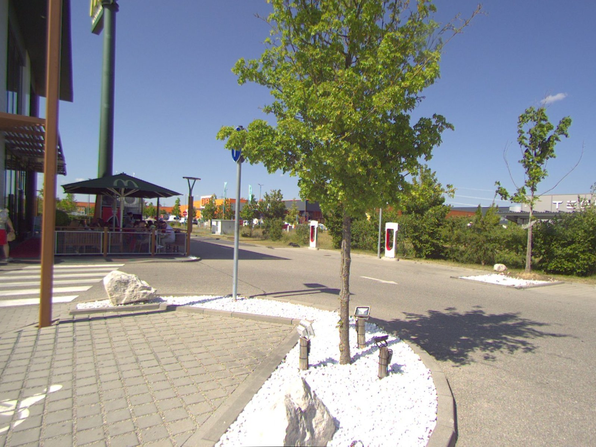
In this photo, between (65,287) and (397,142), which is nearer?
(397,142)

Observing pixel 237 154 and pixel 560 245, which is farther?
pixel 560 245

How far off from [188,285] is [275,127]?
558cm

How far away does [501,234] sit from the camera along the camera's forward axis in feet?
52.9

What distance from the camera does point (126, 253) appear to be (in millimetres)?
13174

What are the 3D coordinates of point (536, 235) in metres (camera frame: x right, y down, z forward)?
(9.57, 0.48, 14.98)

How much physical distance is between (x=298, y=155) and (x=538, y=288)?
10008mm

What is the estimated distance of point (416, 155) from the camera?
12.8 ft

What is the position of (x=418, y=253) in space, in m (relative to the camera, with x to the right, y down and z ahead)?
(6.62, 1.59, 20.40)

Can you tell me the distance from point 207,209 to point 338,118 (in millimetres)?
52334

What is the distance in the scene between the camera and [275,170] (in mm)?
3631

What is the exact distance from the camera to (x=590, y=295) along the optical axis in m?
9.82

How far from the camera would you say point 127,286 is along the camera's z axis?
6060 mm

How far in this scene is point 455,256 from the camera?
63.3 ft

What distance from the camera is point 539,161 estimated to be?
14.7 metres

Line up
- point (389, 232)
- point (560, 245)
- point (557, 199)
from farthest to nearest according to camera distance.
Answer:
point (557, 199), point (389, 232), point (560, 245)

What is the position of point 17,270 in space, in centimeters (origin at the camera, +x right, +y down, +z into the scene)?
(-688, 112, 883)

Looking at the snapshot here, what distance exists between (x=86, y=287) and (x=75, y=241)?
612 cm

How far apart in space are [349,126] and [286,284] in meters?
5.69

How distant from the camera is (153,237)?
14.3 m

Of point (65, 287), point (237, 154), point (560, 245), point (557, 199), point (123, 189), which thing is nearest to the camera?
point (237, 154)

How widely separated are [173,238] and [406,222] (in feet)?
41.2

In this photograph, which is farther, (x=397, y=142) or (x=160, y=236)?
(x=160, y=236)
